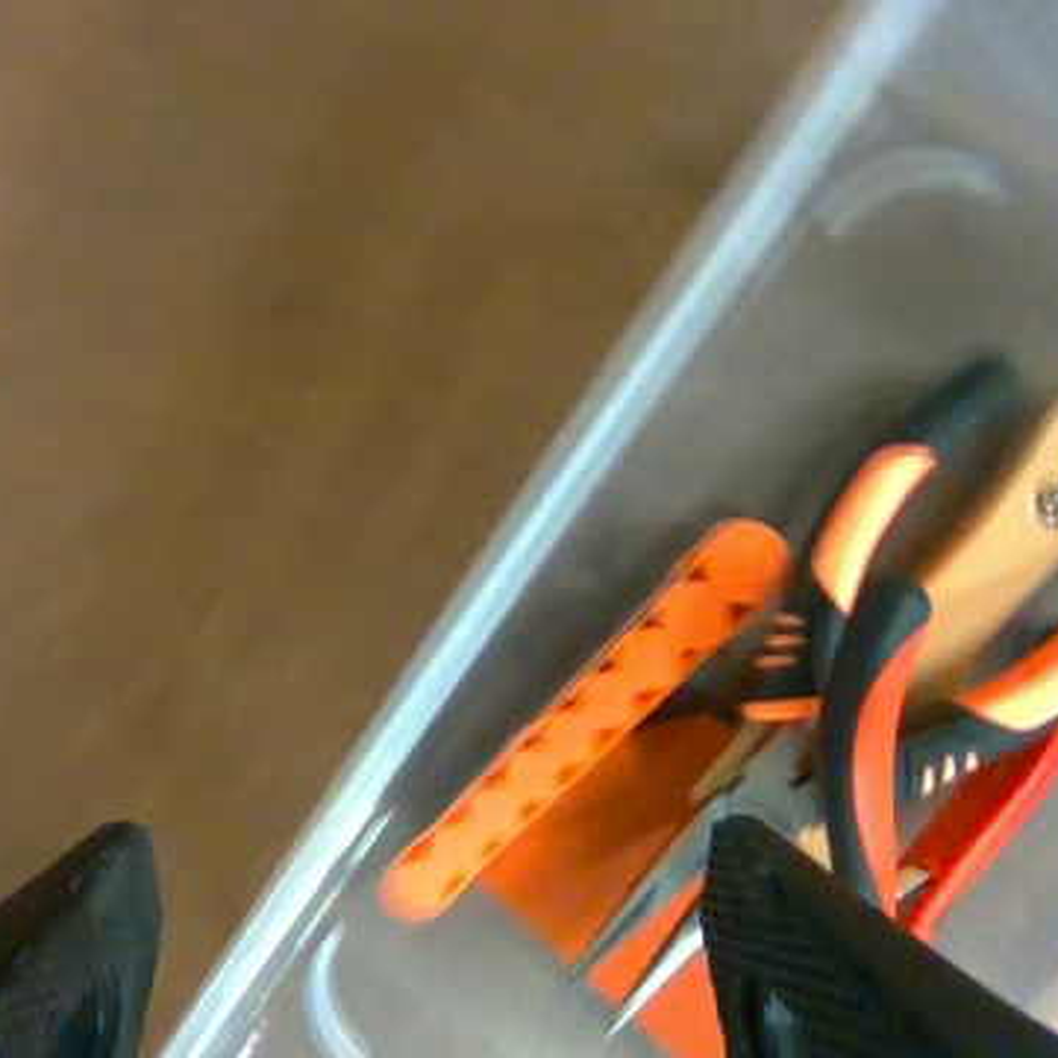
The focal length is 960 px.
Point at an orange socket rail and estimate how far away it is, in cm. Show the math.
Location: (706, 603)
Edges: (558, 697), (607, 747)
Size in pixels = sqrt((607 - 558)**2 + (747 - 697)**2) = 70 px
Physical size ~ 1.6 cm
Depth = focal length * physical size / size in pixels = 960 * 1.6 / 70 = 21.9 cm
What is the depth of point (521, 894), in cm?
23.7
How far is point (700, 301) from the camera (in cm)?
22.6
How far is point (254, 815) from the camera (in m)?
0.26
